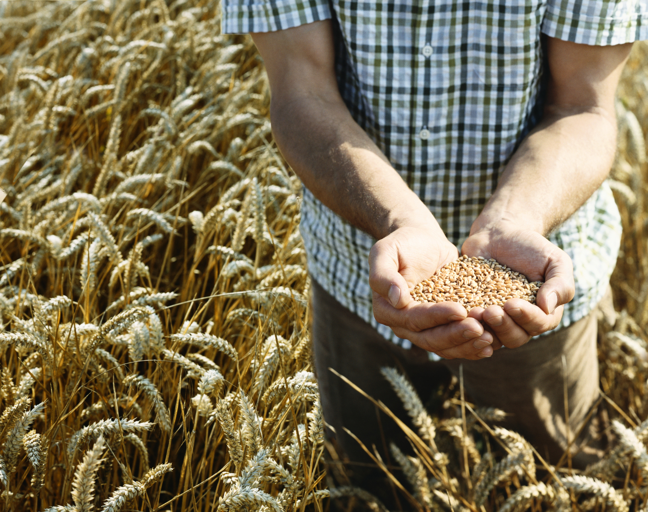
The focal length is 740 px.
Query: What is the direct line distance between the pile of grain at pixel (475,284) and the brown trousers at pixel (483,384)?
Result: 23.6 cm
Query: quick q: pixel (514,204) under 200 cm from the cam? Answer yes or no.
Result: Yes
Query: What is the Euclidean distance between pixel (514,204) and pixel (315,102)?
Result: 24.9 cm
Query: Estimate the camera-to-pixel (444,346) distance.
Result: 67.5 cm
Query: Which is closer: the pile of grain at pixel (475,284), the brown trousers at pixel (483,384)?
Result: The pile of grain
